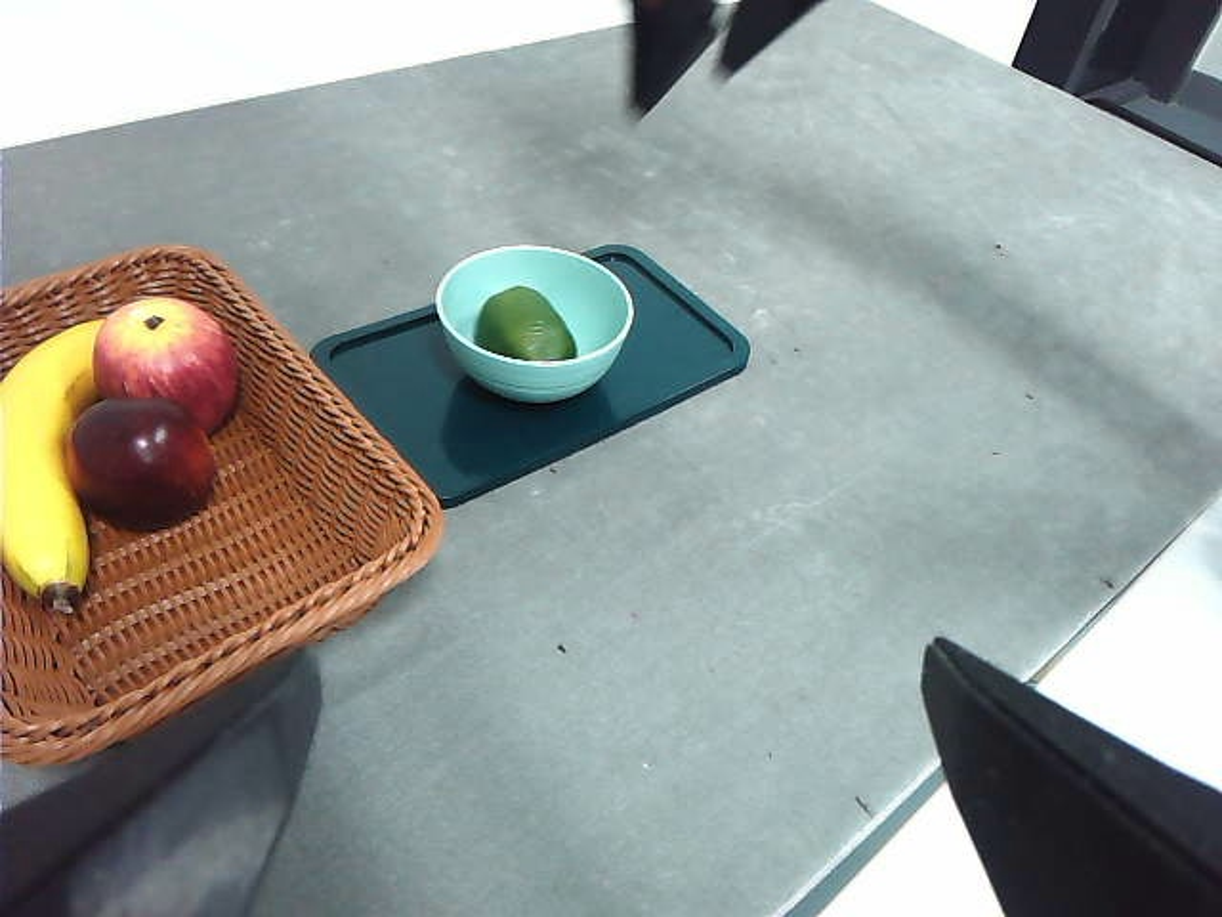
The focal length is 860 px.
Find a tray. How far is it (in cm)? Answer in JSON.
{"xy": [667, 352], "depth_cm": 60.4}
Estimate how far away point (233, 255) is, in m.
0.621
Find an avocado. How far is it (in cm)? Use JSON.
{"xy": [524, 323], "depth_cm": 52.8}
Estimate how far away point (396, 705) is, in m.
0.406
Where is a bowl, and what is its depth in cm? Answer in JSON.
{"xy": [470, 289], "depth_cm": 55.3}
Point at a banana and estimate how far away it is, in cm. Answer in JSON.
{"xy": [35, 480], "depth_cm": 40.8}
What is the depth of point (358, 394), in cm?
54.1
